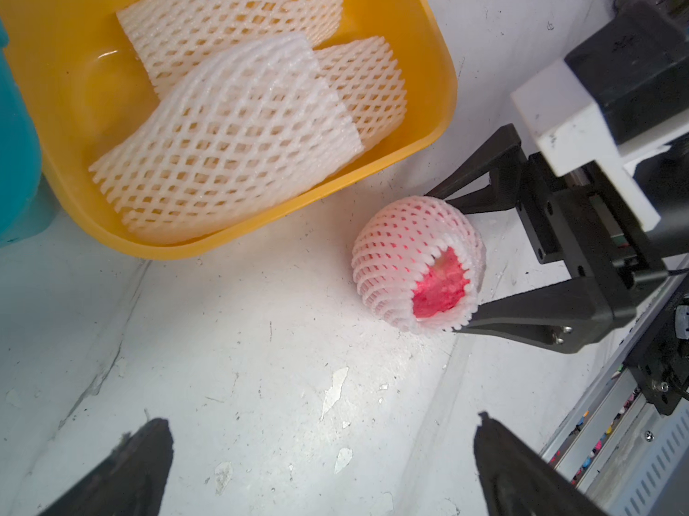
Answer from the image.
How far to the left or right of where the gripper is pointing is the yellow tray @ (420, 83)? right: 6.9 centimeters
How far does the hand need to go straight ahead to be even with the yellow tray @ (420, 83)? 20.0 centimeters
Measured only along the gripper's pointing direction, how far away from the fingertips is the apple @ (440, 291)? 9.7 centimeters
The apple @ (440, 291) is on the left or the right of the end effector? right
